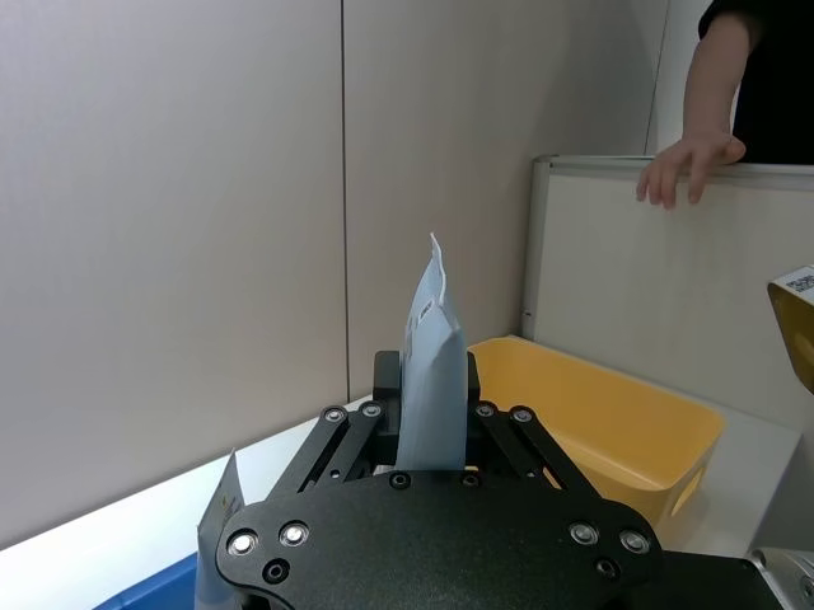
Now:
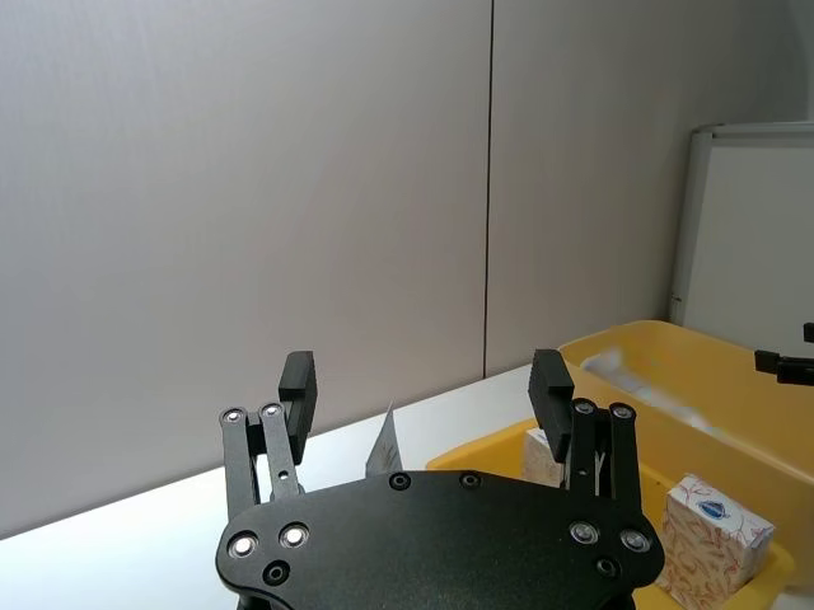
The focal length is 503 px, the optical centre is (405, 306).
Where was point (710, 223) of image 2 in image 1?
[552, 244]
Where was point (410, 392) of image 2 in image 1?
[271, 425]
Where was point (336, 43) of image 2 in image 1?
[170, 53]
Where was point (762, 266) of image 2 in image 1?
[596, 283]
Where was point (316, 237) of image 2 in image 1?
[154, 264]
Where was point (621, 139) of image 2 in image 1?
[472, 165]
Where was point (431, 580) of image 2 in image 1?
on the gripper
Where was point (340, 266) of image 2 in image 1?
[184, 295]
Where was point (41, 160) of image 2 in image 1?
out of view
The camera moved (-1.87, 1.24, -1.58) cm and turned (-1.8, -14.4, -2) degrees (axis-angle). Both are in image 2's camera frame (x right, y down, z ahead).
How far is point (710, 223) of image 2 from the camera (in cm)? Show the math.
In image 1: (552, 244)
Lens distortion: small
With the camera's turn undone = (552, 244) rotated by (1.8, 14.4, 2) degrees = (707, 228)
Disparity in y = 228 − 223 = 5 px, too small to triangulate
Estimated depth ≈ 86.8 cm
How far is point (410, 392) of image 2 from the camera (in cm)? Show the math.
In image 1: (271, 425)
Lens distortion: small
With the camera's turn undone = (271, 425) rotated by (1.8, 14.4, 2) degrees = (397, 402)
Disparity in x = 397 − 410 = -13 px
Pixels from centre = 397 − 405 = -8 px
Depth = (focal length × move right − pixels from centre × move ahead) ÷ disparity = (503 × (-1.87) − (-8) × (-1.58)) ÷ (-13) = (-940.61 − 12.64) ÷ (-13) = -953.25 ÷ (-13) = 73.3 cm
